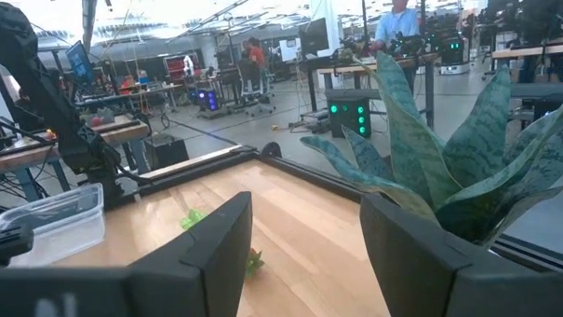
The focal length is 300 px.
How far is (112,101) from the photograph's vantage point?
10.615 feet

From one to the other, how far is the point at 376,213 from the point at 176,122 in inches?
211.38

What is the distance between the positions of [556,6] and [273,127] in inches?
128.07

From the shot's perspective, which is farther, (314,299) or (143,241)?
(143,241)

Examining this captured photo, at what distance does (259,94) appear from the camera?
526.8 centimetres

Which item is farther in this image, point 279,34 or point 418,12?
point 279,34

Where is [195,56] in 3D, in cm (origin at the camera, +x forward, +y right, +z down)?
(510.1, -144.6, -172.2)

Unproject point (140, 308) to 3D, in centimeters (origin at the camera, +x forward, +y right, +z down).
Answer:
(3.7, -1.7, 1.8)

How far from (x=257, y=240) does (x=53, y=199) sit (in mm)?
443

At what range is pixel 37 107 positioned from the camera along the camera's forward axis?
0.556 metres

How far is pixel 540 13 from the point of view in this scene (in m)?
2.589

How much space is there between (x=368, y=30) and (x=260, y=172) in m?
3.738

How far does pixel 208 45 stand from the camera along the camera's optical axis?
5.101 meters

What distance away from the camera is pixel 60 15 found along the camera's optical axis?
436.2cm

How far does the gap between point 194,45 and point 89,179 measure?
4.916 metres

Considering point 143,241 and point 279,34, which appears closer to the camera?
point 143,241

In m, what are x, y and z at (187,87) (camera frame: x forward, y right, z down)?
(5.143, -1.599, -1.212)

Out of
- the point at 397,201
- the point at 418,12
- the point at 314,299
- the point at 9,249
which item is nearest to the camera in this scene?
the point at 397,201

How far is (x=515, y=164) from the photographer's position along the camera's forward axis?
145mm

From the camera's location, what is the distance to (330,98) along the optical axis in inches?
146.76

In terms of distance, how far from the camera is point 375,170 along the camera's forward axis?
235mm

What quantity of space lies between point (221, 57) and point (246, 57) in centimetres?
43.1

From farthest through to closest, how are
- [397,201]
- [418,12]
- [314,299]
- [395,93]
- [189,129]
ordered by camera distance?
[189,129] → [418,12] → [314,299] → [395,93] → [397,201]
